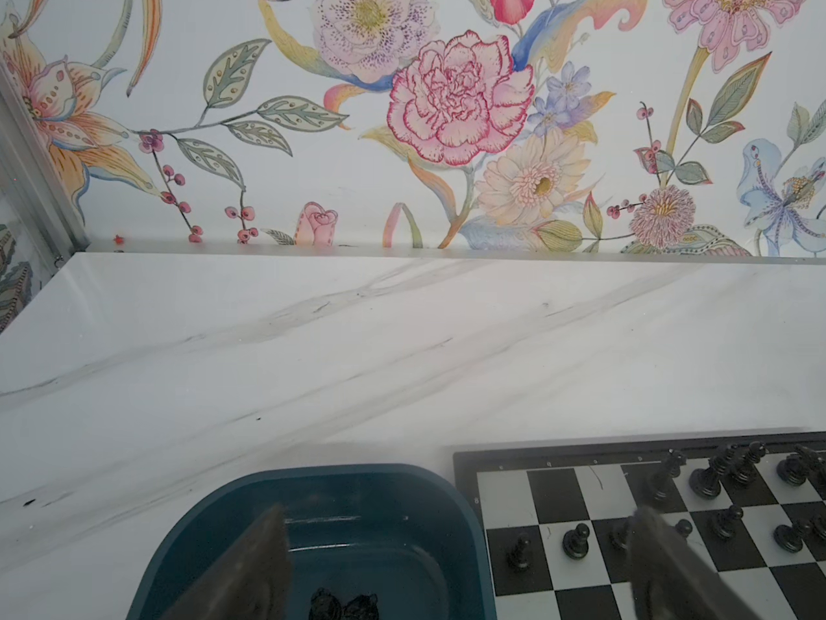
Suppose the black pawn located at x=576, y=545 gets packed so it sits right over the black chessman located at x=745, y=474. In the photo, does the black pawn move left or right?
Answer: Right.
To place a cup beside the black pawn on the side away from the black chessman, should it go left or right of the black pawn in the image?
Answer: Left.
